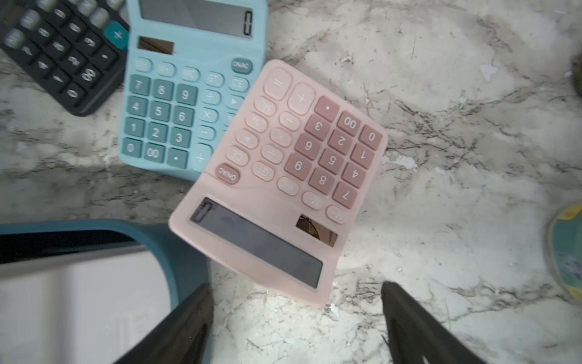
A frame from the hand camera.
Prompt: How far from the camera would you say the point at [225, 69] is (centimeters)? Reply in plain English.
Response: Around 16.6cm.

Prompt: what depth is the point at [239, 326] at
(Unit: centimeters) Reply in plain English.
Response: The camera is 18.1cm from the point at [239, 326].

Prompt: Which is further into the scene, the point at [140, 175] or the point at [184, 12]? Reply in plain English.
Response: That would be the point at [140, 175].

